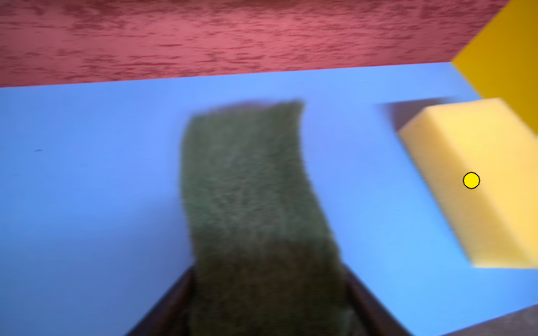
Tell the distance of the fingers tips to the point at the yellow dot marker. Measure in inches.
Around 5.2 inches
